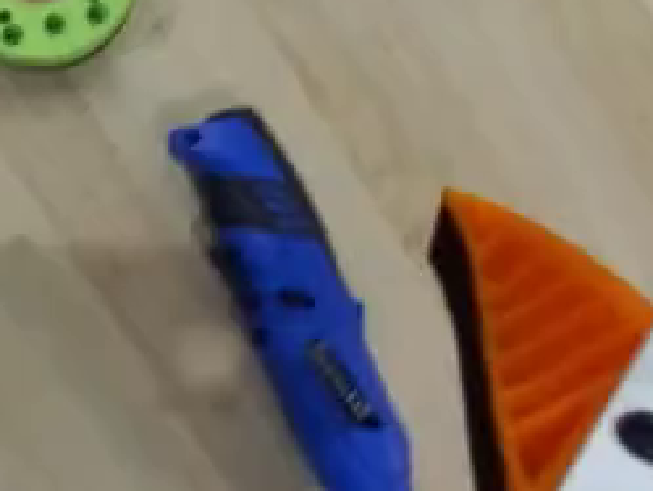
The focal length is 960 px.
Could you estimate how far the surface at (79, 424) is from the camera?
It's 432 millimetres away.
Work out how far the surface at (64, 234) is from the surface at (148, 200).
Approximately 42 millimetres.
The surface at (64, 234) further away than the surface at (515, 182)? Answer yes or no.
No
Estimate how far from the lens the surface at (132, 132) is.
Somewhere near 433 millimetres.
How far is the surface at (148, 200) from where the picture was taken?
The surface at (148, 200) sits about 437 millimetres away.
how far away is the surface at (116, 48) from the camera in this shot
Roughly 428 millimetres from the viewpoint.
Not the pixel distance, the real one: how far is the surface at (515, 182) from the surface at (116, 48)?
They're about 212 millimetres apart.
